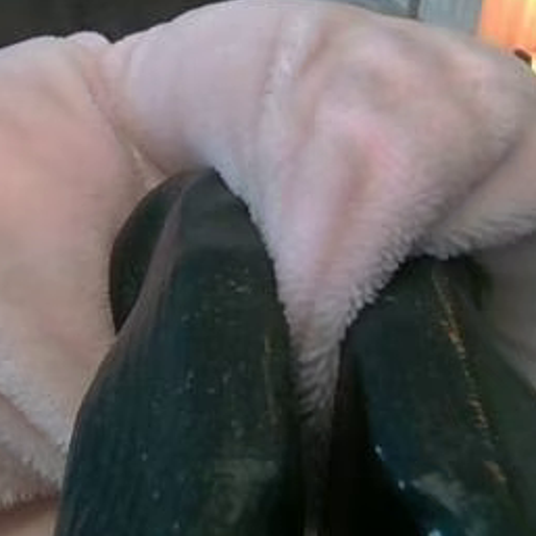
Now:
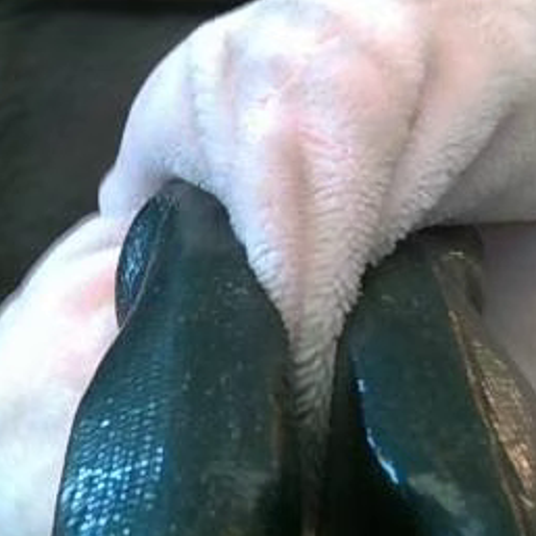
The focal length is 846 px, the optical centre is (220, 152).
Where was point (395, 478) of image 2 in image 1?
on the gripper
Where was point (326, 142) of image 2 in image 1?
moved
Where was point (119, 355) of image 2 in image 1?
on the gripper
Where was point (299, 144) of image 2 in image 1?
moved
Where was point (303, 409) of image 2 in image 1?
on the gripper
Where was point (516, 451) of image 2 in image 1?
on the gripper
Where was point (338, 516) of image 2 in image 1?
on the gripper
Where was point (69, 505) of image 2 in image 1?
on the gripper
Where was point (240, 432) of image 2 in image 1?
on the gripper
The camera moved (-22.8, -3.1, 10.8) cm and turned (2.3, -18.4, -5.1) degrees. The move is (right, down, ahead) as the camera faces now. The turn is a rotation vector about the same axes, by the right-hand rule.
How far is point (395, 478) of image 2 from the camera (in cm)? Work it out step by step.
In image 1: it moves with the camera, so can't triangulate
Depth by eye ≈ 5.6 cm
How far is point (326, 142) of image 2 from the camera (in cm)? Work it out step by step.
In image 1: it moved, so can't triangulate
Depth by eye ≈ 7.0 cm
